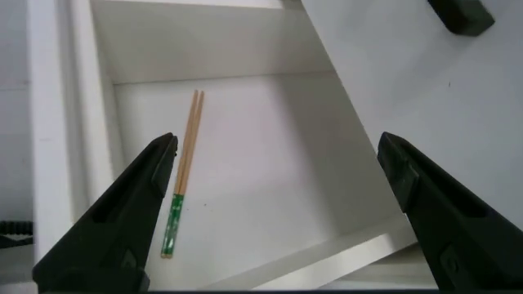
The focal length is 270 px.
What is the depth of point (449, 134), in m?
0.171
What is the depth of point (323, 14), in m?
0.262
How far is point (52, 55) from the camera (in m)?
0.214
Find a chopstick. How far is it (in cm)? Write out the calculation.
Pixel: (194, 113)
Opposite edges: (166, 257), (199, 92)
Apparent span = sqrt((199 - 166)**2 + (257 - 92)**2) = 168 px
Physical span ~ 23.8 cm
Depth = focal length * physical span / apparent span = 270 * 23.8 / 168 = 38.2 cm
